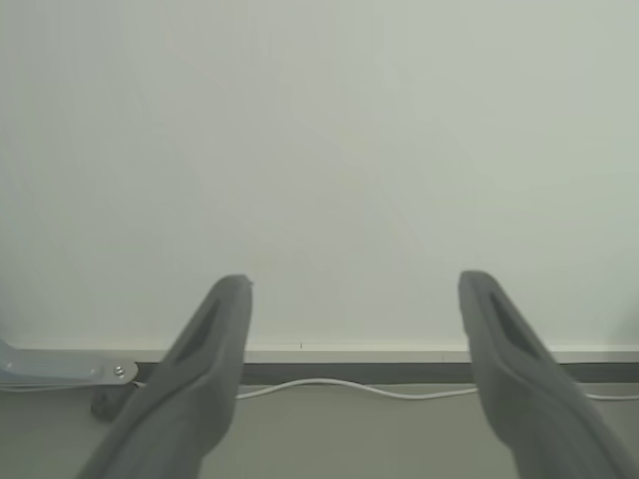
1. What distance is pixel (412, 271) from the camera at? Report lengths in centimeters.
Estimated at 68cm.
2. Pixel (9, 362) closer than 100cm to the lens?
yep
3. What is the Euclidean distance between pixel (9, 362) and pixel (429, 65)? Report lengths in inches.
Roughly 25in.
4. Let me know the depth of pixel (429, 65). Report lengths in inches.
Maybe 20in.
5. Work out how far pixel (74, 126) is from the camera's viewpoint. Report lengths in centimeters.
It's roughly 56cm from the lens.
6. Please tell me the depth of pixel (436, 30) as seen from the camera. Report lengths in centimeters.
Close to 50cm.
